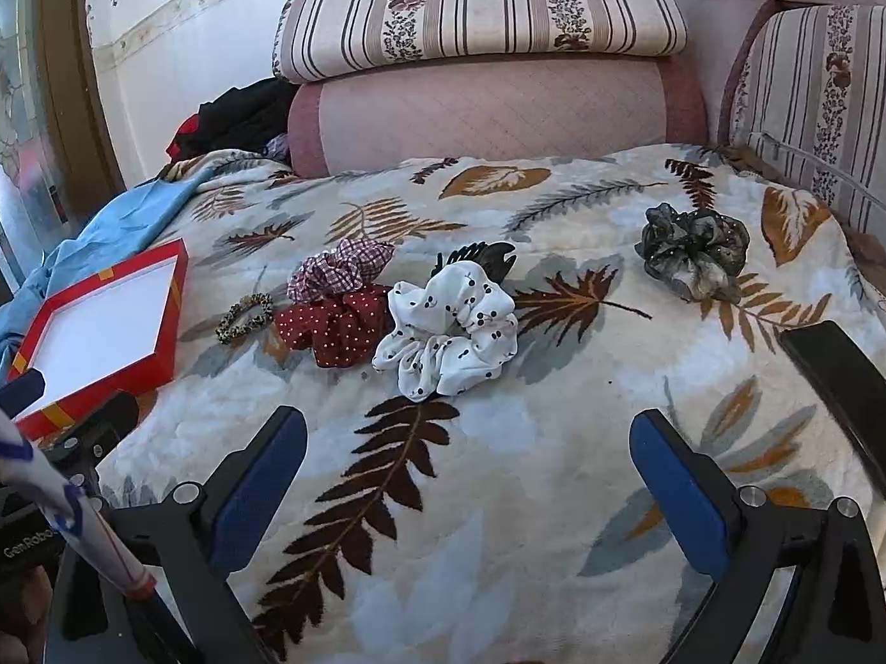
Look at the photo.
### If air were blown at the blue cloth at (135,218) from the photo's middle outward, which way would the blue cloth at (135,218) be pushed, right or left?
left

### If the image were cropped to keep only x < width / 2, would the part of the blue cloth at (135,218) be cut out?
no

